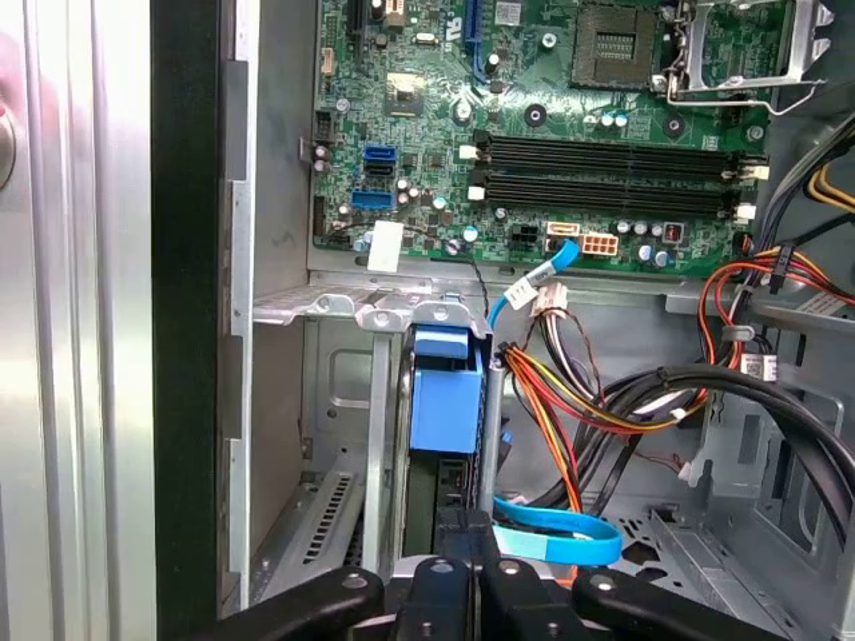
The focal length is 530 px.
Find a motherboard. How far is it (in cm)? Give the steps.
Pixel: (505, 127)
Edges: (314, 118), (763, 142)
Size in pixels = √((763 - 314)² + (142 - 118)²) = 450 px
Physical size ≈ 24.7 cm
Depth = focal length × physical size / size in pixels = 530 × 24.7 / 450 = 29.1 cm
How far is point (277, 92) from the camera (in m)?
0.241
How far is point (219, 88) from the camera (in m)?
0.143
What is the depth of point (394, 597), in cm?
11.0
